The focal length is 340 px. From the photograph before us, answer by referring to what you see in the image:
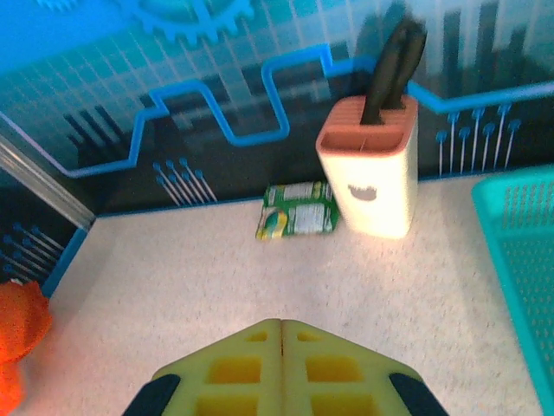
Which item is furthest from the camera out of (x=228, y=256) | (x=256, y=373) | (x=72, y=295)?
(x=72, y=295)

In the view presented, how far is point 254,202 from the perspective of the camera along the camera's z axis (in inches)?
30.41

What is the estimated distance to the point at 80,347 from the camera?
675 mm

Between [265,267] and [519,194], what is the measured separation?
429mm

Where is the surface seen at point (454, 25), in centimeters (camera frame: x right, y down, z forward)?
(23.8, -25.2, 45.4)

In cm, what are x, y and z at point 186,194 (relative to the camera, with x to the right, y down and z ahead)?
(-22.6, -4.2, 83.4)

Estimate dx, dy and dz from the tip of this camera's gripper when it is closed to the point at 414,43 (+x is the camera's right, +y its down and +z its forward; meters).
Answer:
(0.163, -0.237, 0.312)

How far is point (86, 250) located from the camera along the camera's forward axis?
2.856ft

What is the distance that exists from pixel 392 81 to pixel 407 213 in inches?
8.72

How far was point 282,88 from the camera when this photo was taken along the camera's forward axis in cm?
57.1

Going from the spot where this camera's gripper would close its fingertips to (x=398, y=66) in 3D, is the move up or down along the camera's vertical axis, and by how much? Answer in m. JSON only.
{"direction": "up", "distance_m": 0.215}

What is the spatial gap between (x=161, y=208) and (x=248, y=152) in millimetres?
330

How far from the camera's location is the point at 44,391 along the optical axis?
2.096 feet

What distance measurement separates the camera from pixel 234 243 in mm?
714

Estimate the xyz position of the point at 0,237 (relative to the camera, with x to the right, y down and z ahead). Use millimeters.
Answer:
(-641, 61, 773)

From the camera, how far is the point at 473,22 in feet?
1.469

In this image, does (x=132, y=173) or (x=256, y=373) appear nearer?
(x=256, y=373)

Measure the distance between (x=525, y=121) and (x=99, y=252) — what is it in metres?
0.937

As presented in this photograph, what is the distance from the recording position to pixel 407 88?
1.758ft

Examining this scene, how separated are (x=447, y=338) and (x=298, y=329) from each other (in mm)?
474

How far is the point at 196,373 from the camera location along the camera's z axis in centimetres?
6.4

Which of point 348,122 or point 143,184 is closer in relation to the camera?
point 348,122

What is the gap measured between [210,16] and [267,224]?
377 millimetres

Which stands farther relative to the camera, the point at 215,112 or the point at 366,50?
the point at 215,112

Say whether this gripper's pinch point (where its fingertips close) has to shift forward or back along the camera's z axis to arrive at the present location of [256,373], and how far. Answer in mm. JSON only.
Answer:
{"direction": "back", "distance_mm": 21}

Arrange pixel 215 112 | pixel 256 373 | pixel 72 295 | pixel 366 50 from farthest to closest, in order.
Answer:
pixel 72 295 > pixel 215 112 > pixel 366 50 > pixel 256 373

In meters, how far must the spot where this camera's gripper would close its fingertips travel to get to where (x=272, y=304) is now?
0.518
